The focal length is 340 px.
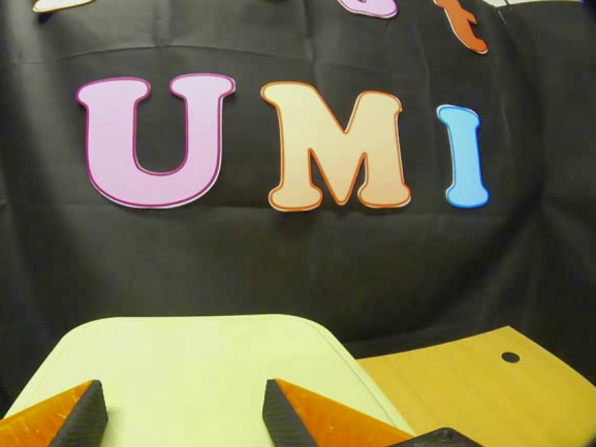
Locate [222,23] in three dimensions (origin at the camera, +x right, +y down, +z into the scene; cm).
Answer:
(-11.3, -47.6, 55.1)

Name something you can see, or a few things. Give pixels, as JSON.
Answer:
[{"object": "wooden desktop", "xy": [484, 395]}]

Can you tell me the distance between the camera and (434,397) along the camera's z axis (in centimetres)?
47.8

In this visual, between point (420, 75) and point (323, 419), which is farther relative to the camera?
point (420, 75)

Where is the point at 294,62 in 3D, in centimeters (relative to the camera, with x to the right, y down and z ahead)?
(2.1, -37.5, 60.8)

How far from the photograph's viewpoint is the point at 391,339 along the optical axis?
0.782m

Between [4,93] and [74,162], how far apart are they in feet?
0.879

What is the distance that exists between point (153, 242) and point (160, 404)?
47.5cm

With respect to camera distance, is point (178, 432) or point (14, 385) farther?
point (14, 385)

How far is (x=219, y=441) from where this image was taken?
12.0cm

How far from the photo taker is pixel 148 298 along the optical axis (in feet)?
1.898

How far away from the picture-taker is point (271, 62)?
591mm

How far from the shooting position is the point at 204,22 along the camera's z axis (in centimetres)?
53.8

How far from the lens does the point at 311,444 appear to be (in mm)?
88

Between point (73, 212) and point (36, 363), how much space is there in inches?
17.76

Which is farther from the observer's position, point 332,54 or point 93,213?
point 332,54

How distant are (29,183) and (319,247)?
0.614 meters

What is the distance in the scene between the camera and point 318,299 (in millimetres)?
686
